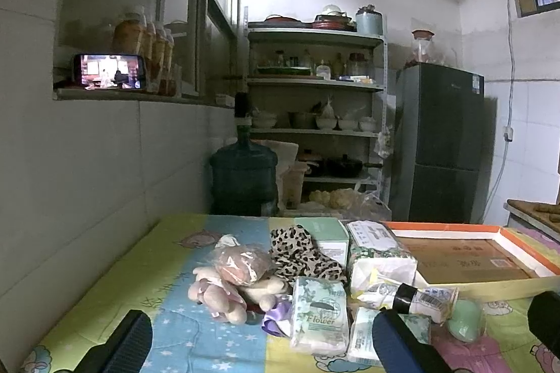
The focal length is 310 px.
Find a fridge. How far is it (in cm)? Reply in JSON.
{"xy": [439, 115], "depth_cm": 176.3}
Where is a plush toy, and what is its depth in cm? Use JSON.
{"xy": [225, 304], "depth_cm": 29.1}
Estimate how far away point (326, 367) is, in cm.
26.2
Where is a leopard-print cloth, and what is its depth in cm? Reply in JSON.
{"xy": [296, 254], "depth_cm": 36.7}
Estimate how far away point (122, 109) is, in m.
0.47
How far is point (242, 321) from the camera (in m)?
0.30
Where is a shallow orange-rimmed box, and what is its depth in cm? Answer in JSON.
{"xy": [481, 270], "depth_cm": 41.1}
